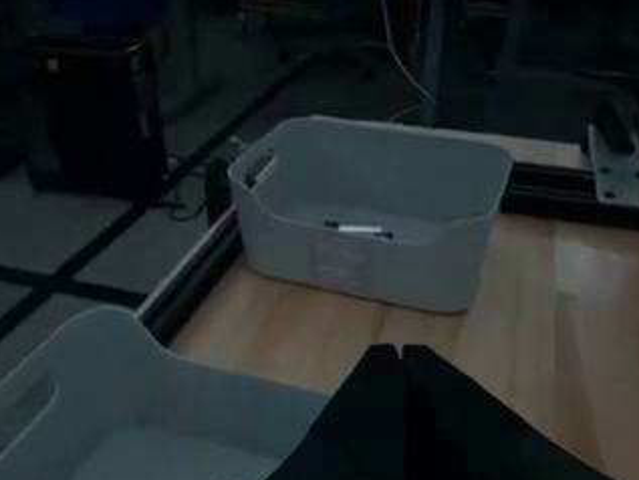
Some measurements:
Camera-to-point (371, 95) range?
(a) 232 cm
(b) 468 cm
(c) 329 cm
c
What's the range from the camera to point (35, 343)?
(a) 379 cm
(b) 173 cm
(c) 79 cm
b
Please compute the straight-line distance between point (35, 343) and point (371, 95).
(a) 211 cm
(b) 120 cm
a
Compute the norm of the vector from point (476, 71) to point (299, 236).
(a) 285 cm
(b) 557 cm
a
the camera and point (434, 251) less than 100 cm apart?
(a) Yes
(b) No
a
